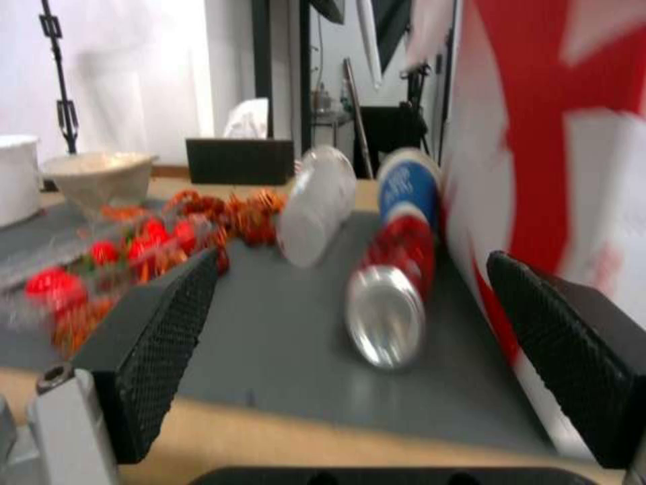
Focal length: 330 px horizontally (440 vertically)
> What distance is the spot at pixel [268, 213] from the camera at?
About 48.5 cm from the camera.
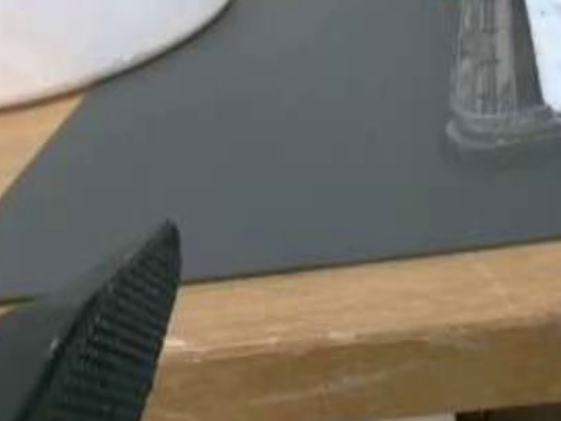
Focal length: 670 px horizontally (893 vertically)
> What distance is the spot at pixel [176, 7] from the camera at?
About 34.7 cm from the camera.
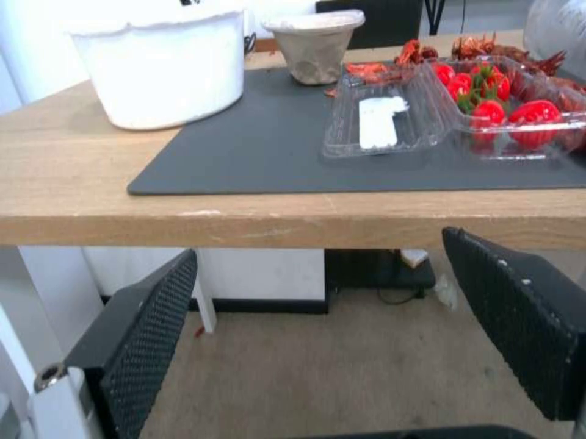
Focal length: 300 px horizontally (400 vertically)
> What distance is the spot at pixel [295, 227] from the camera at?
About 21.3 cm from the camera.
